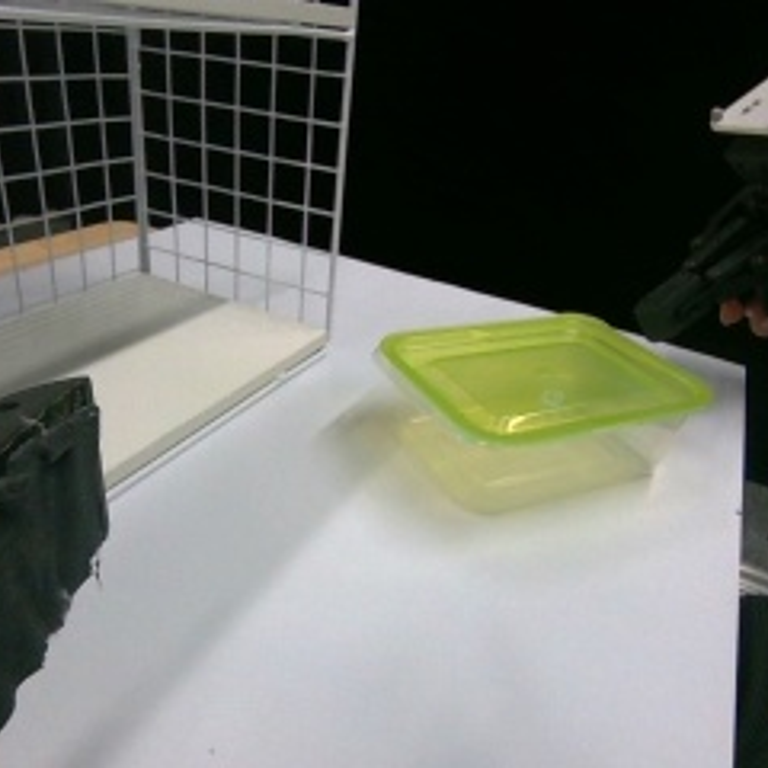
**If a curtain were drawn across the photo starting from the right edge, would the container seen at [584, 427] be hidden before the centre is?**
Yes

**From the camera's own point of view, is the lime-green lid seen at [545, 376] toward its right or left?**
Right

